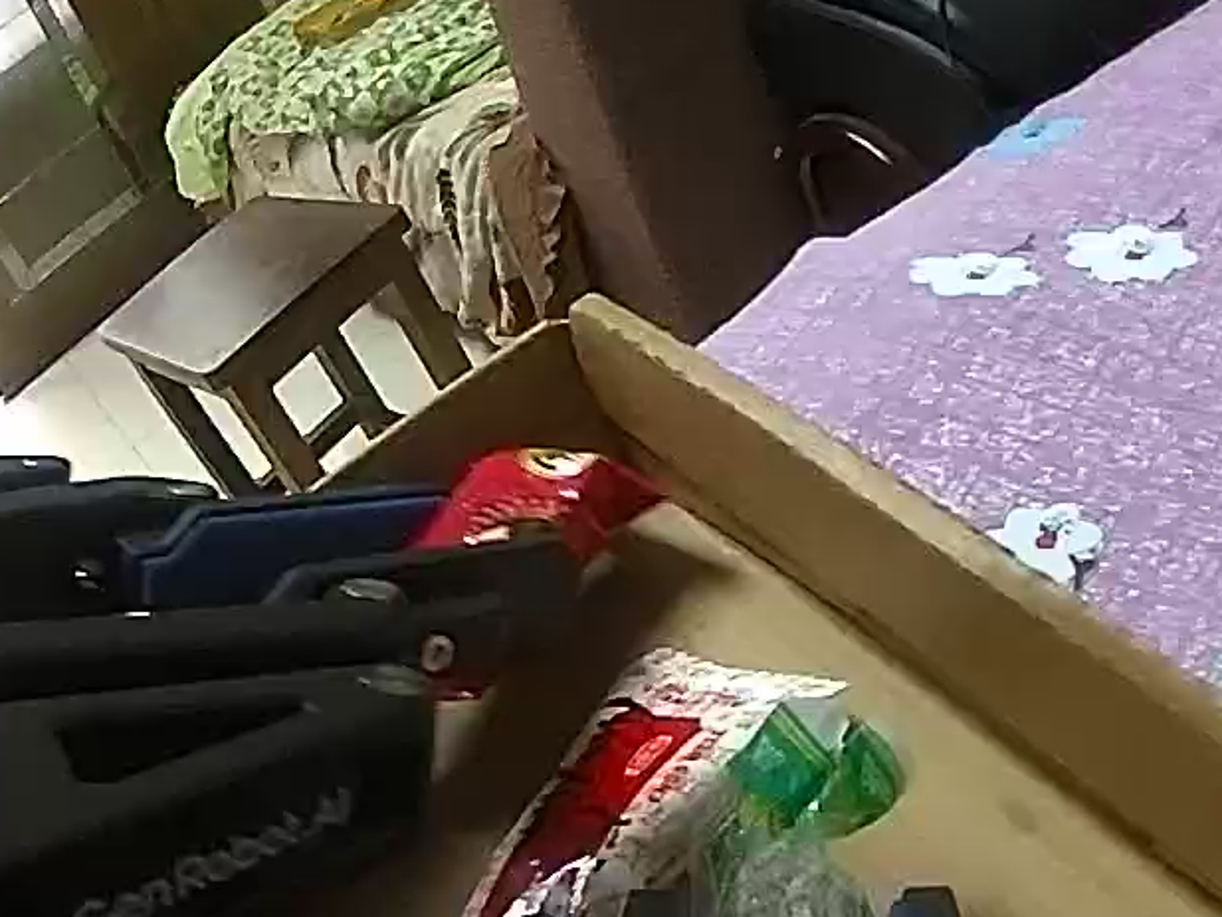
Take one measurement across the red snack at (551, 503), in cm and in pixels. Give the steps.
Physical span ≈ 3.2 cm
Edges: (448, 495), (640, 511)
Apparent span = √((640 - 448)² + (511 - 495)²) = 193 px
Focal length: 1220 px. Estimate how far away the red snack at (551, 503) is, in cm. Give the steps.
Depth = focal length · physical span / apparent span = 1220 · 3.2 / 193 = 20.2 cm
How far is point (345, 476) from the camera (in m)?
0.198
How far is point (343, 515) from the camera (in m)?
0.177
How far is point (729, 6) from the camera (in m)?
1.128
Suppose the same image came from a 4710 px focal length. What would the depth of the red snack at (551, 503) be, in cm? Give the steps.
Depth = focal length · physical span / apparent span = 4710 · 3.2 / 193 = 78.1 cm
